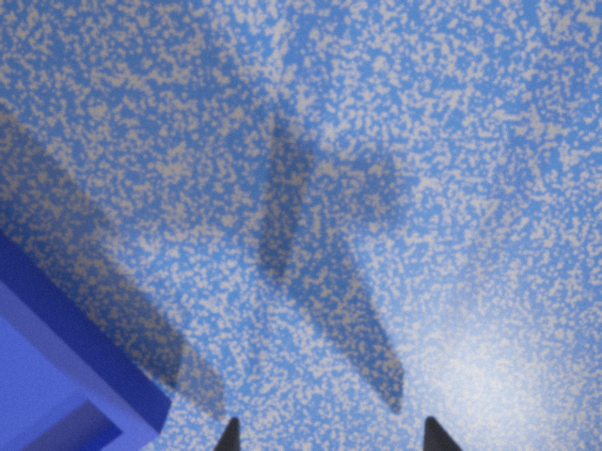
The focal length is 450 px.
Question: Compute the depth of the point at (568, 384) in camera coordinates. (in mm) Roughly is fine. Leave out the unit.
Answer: 121

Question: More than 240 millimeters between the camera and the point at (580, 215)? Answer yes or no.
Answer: No.

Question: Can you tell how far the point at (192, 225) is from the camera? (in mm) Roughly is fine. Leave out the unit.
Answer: 106

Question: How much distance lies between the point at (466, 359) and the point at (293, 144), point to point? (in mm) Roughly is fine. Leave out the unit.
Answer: 72

